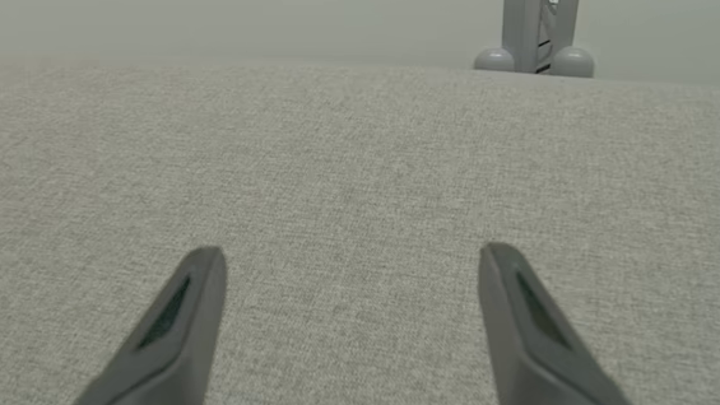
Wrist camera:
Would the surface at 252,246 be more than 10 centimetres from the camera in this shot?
Yep.
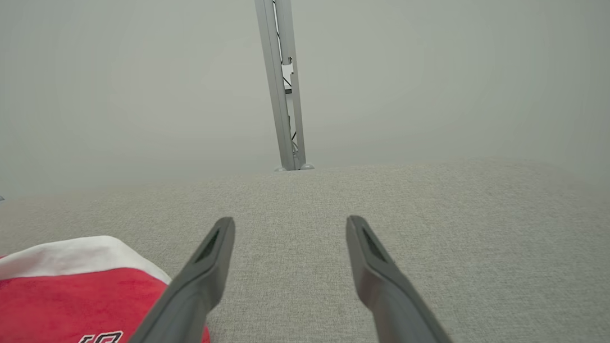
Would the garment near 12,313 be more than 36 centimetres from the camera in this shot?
Nope.
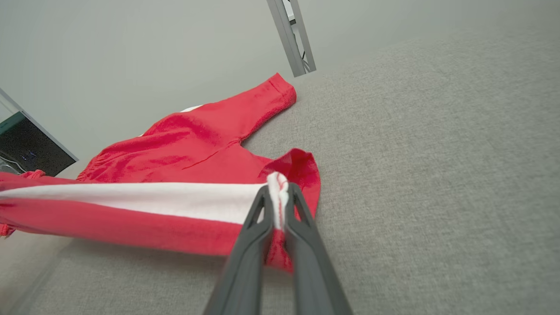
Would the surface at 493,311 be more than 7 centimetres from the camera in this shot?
Yep.
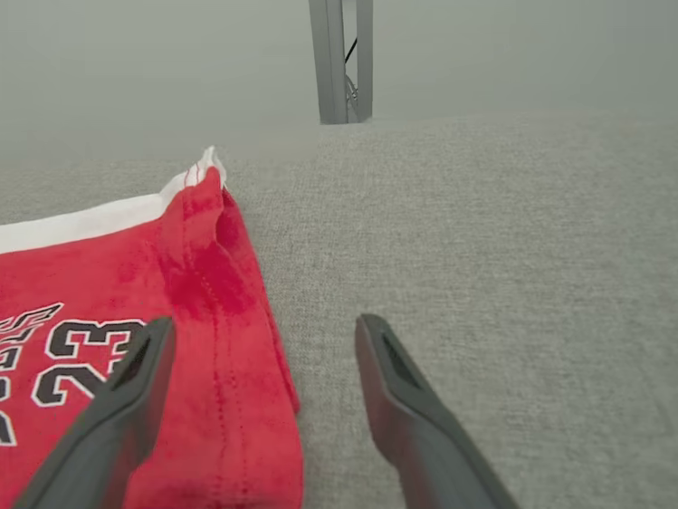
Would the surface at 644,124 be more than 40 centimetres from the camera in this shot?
Nope.
